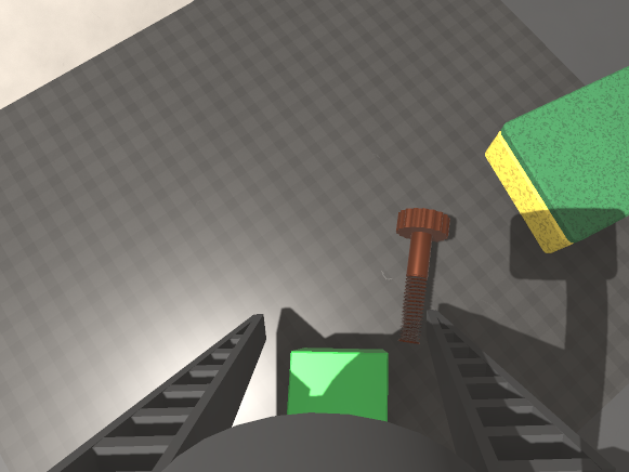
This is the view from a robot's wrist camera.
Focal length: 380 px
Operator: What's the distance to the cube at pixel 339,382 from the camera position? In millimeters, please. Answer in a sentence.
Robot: Measured from the camera, the cube at pixel 339,382 is 136 millimeters away.
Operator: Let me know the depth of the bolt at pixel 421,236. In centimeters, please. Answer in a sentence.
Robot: From the lens, the bolt at pixel 421,236 is about 16.4 centimeters away.
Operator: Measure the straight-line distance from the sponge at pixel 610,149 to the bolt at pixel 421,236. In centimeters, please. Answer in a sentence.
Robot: The direct distance between the sponge at pixel 610,149 and the bolt at pixel 421,236 works out to 9.1 centimeters.
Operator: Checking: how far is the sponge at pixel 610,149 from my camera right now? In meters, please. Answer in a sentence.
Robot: From the lens, the sponge at pixel 610,149 is about 0.150 meters away.
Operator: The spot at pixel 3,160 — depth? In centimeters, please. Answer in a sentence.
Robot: Relative to the camera, the spot at pixel 3,160 sits at a depth of 21.7 centimeters.
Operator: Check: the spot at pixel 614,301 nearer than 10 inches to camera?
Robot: yep
